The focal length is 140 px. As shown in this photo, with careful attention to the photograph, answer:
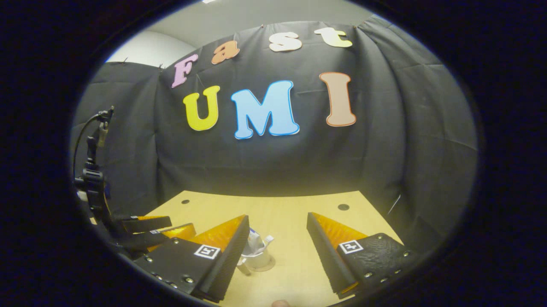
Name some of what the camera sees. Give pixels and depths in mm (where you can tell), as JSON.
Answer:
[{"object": "wooden desktop", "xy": [295, 221], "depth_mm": 489}, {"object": "coaster", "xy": [268, 267]}]

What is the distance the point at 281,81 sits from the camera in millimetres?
598

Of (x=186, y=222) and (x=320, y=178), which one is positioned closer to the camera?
(x=186, y=222)

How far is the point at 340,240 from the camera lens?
7.8 centimetres

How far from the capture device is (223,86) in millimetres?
697

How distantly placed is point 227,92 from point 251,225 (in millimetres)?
806

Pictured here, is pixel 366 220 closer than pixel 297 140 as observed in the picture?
Yes

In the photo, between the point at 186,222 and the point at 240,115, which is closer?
the point at 186,222

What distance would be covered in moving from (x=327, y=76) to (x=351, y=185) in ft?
2.147

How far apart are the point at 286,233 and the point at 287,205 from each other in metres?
0.209

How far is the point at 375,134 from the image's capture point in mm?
529

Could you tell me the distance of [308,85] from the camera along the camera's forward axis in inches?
22.31

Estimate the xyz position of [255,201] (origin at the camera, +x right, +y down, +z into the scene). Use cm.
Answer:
(-9.7, 26.2, 68.9)

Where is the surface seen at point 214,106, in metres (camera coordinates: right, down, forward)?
(-0.364, -0.358, 0.740)

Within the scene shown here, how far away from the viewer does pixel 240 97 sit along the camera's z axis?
68.3 centimetres

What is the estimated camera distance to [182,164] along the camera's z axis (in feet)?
2.787

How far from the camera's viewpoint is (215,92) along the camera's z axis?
2.341 feet

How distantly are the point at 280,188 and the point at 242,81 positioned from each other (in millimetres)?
726
